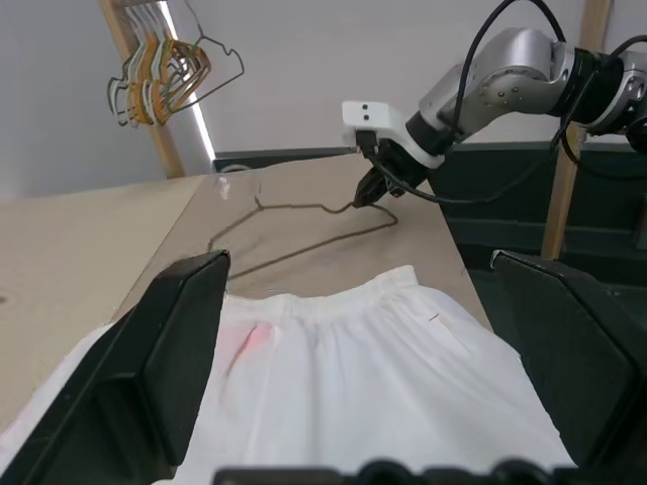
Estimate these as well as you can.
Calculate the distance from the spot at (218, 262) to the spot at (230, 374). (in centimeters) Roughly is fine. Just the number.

25

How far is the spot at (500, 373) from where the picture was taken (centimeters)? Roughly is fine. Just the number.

28

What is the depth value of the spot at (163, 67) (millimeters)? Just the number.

644

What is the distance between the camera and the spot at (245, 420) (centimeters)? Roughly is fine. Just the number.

29

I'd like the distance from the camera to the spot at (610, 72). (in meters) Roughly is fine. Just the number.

0.32

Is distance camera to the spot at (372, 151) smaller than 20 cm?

Nope.

